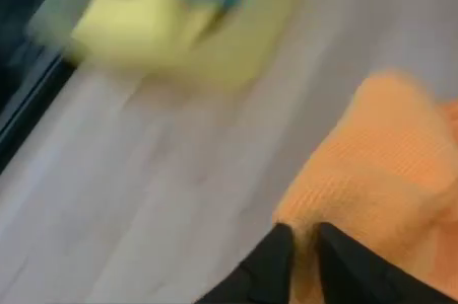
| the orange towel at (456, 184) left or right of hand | right |
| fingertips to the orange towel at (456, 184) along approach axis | 49 mm |
